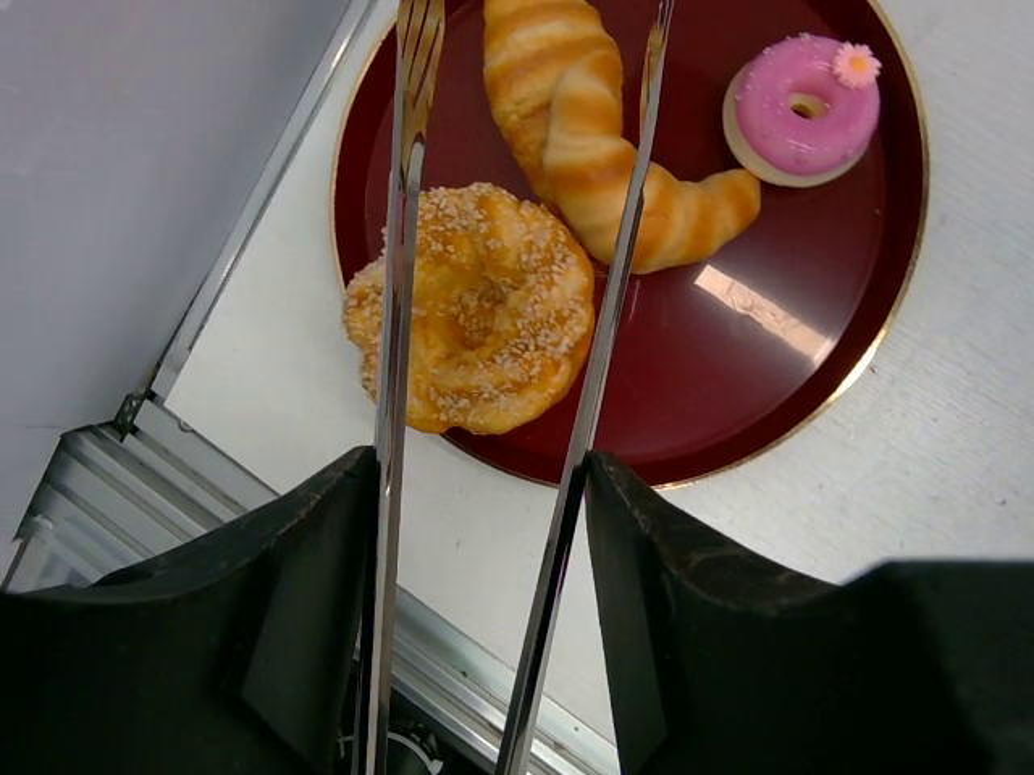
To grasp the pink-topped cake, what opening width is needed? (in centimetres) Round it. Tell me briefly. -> The pink-topped cake has a width of 7 centimetres.
